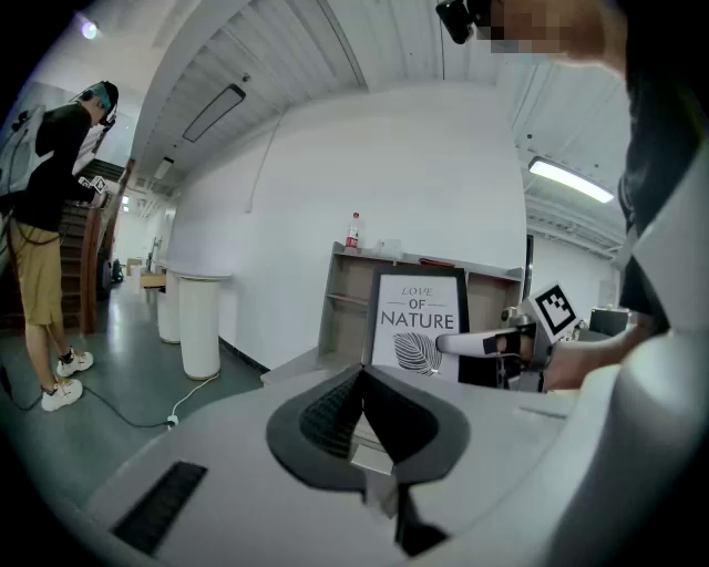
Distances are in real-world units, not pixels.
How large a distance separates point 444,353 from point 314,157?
1.414m

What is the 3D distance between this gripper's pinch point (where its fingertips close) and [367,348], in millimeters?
139

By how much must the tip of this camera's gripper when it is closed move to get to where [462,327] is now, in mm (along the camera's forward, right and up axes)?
(107, 147, -12)

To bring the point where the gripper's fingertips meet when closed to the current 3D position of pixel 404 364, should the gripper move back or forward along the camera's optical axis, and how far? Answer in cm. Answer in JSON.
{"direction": "forward", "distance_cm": 10.6}

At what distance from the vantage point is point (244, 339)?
1198mm

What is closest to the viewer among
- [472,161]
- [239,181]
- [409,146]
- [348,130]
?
[472,161]

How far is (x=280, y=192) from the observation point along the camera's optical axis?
114.0 centimetres

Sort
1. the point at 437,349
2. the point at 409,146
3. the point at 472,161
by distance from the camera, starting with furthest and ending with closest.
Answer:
the point at 409,146, the point at 472,161, the point at 437,349

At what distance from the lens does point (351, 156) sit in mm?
963

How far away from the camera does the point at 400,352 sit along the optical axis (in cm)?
22.4

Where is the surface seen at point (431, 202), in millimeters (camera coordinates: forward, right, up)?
(793, 398, 428)

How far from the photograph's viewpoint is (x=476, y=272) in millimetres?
614

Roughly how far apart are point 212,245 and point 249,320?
1012mm

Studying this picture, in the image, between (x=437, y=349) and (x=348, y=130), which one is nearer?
(x=437, y=349)

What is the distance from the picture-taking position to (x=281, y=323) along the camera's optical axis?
1.064m

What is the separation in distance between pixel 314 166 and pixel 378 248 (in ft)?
2.781

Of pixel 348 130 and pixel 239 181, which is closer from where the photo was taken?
pixel 348 130

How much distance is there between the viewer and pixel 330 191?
39.12 inches

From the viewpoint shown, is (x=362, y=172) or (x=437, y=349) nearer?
(x=437, y=349)

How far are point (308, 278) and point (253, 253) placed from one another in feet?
1.945

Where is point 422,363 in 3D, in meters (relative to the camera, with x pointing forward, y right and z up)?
(0.211, 0.092, -0.114)

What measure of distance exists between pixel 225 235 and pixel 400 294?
179.5cm

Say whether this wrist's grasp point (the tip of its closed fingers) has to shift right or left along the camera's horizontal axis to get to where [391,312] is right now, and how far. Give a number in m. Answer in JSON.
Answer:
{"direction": "right", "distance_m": 0.046}

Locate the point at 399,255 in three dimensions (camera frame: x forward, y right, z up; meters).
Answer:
(0.719, 0.190, 0.121)

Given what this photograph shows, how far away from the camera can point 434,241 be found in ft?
2.562

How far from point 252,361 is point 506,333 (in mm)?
1603

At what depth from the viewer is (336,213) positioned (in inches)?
38.14
